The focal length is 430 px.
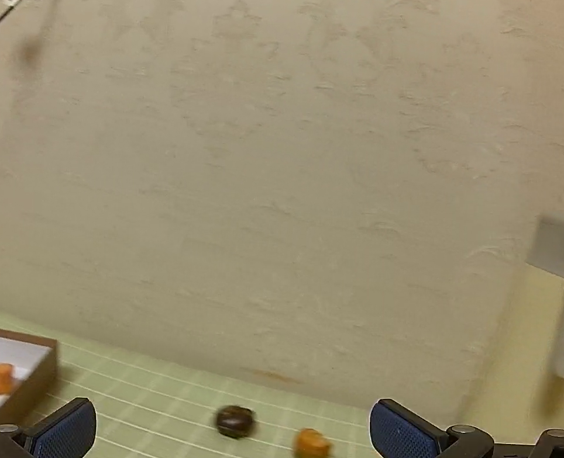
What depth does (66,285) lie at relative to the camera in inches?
22.00

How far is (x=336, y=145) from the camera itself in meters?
0.48

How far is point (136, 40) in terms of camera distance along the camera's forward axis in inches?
19.95

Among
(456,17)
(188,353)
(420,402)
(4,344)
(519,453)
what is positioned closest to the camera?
(519,453)

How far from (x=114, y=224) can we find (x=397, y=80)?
387mm

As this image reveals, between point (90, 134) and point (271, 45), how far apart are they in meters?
0.26

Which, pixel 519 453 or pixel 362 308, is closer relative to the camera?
pixel 519 453

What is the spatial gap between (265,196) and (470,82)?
10.85 inches

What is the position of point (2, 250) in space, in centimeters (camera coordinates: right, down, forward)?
(-42.5, 1.9, 57.2)

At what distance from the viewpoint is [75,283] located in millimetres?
555

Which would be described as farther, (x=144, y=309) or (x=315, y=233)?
(x=144, y=309)

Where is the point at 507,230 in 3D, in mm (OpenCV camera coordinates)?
(260, -7, 458)

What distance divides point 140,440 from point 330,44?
46.2cm

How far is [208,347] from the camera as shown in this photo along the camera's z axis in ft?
1.75

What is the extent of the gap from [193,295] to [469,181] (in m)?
0.36

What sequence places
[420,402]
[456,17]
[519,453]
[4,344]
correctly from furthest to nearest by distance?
[420,402]
[456,17]
[4,344]
[519,453]

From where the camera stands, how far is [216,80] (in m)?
0.50

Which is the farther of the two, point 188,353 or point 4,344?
point 188,353

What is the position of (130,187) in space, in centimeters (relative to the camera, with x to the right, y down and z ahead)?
(-18.8, -5.6, 52.9)

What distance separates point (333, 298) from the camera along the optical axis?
50.1cm

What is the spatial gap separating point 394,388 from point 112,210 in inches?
16.57

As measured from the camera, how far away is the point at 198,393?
0.45 m

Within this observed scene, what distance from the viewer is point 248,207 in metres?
0.51
